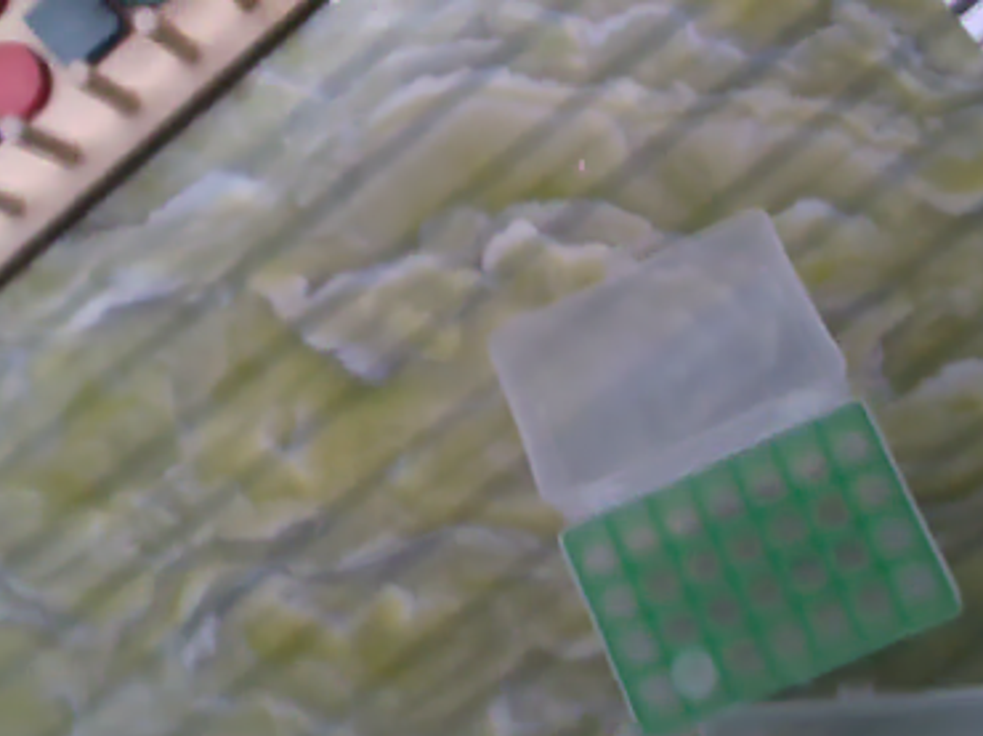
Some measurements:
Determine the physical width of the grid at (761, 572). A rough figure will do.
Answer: 8 cm.
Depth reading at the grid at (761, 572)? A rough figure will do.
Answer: 43 cm.
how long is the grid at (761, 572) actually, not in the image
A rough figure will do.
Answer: 12 cm.
